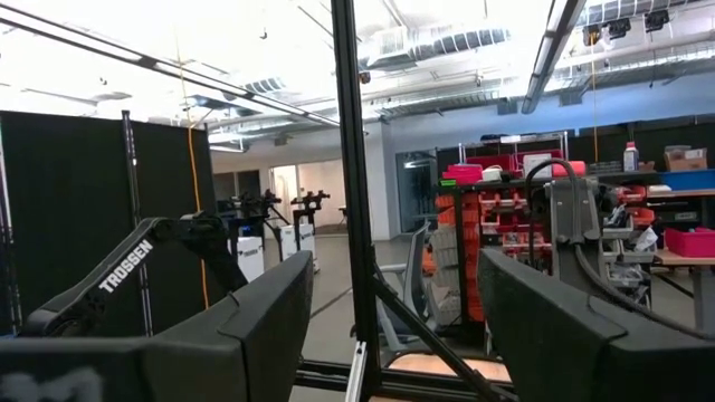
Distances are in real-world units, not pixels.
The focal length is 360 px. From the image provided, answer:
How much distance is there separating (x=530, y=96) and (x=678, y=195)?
5.916 ft

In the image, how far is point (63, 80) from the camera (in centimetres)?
341.8

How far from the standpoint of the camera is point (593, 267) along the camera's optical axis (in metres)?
0.312

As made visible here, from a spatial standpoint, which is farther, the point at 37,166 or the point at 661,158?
the point at 661,158

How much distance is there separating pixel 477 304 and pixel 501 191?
811 mm

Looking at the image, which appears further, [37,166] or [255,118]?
[255,118]

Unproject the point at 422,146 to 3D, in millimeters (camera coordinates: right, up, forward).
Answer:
(864, 770, 4935)

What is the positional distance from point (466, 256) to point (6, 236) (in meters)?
2.520

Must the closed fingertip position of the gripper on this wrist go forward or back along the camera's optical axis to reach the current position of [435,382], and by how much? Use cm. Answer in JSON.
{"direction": "forward", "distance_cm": 57.3}

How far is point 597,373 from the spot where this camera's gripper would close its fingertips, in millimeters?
59

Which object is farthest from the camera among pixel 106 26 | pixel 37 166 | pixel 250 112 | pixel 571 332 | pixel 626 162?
pixel 250 112

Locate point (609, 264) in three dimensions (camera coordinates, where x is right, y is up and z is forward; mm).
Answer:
(1293, -314, 1857)

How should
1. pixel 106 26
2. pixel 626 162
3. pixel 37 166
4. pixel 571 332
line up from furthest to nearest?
pixel 106 26 > pixel 626 162 > pixel 37 166 > pixel 571 332

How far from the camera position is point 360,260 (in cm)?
67.2

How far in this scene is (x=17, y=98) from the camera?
3.428 meters

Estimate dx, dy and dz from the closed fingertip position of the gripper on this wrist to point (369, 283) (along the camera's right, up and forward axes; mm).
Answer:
(8, -129, 564)

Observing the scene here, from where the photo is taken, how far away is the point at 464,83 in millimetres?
4440

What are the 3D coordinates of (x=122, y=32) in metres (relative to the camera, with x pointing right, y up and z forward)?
(-1.964, 1.413, 2.972)

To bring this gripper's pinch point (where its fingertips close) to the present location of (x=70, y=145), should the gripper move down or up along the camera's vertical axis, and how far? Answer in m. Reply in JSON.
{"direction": "up", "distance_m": 0.314}

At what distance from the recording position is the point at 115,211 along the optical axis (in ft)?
6.573

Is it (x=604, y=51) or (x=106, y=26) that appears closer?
(x=106, y=26)

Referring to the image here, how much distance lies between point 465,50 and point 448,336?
9.086 ft

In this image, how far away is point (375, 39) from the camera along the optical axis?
142.76 inches

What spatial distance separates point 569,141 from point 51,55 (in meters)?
4.982

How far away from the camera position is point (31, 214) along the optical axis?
169.8cm

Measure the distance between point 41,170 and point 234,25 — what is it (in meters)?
2.128

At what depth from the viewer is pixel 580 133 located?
153.20 inches
